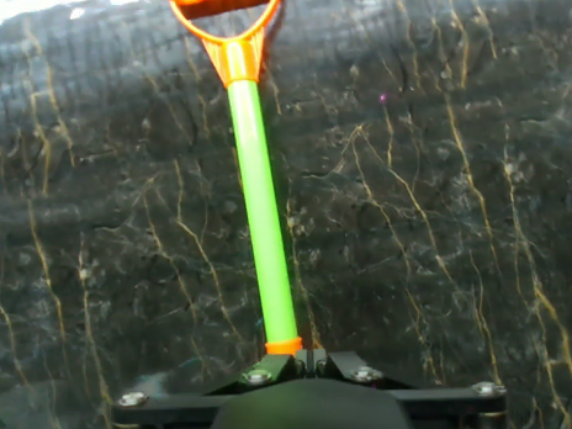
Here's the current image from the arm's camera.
Tell me the distance from the viewpoint to the spot at 512,364. No need to be exact. 349 mm
Give me the range from the camera to the spot at 171,388. No need to be exact. 378 mm
Range to the spot at 259,21? No need to be exact. 363 mm
What is the distance between the camera and the spot at 40,105? No need to be exact. 397 mm
Can you estimate how far the spot at 40,105 is from the spot at 382,195? No need to be exact. 244 mm
Distance of the spot at 549,59 from the lens? No need to be exact. 352 mm
Is the gap between the camera and the spot at 490,329 smaller than 200 mm? Nope
Estimate how far from the lens the spot at 382,195 is. No need to be exact. 363 mm
